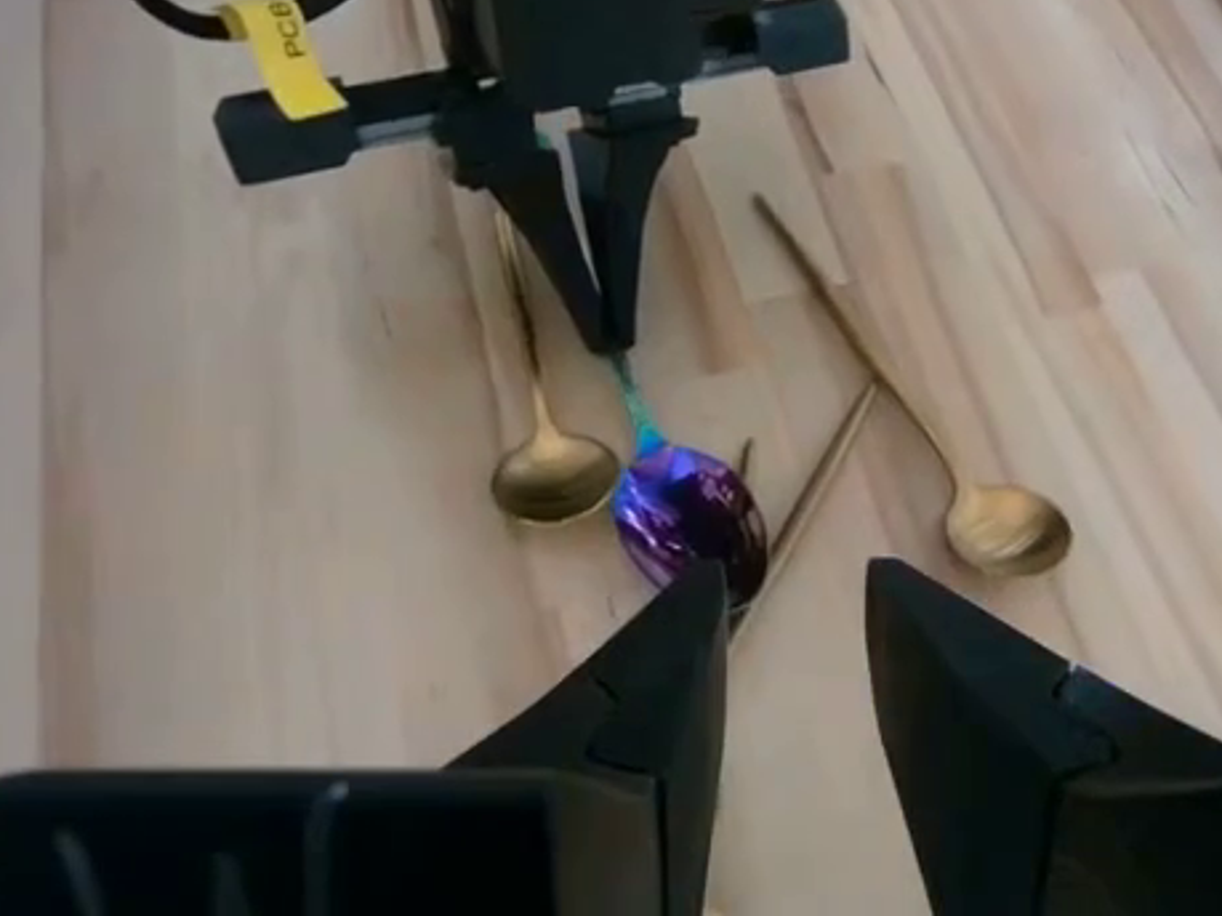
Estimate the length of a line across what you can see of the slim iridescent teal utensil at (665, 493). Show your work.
Actual size ≈ 3.5 cm
Edges: (622, 536), (706, 455)
Size in pixels = √((706 − 622)² + (536 − 455)²) = 117 px
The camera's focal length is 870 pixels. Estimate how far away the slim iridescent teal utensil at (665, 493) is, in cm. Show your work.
Distance from the camera = focal length × actual size ÷ size in pixels = 870 × 3.5 ÷ 117 = 26.0 cm
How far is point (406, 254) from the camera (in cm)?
30.6
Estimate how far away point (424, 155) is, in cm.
32.4
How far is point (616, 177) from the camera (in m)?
0.272
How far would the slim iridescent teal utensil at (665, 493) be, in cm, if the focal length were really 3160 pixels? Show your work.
Distance from the camera = focal length × actual size ÷ size in pixels = 3160 × 3.5 ÷ 117 = 94.5 cm
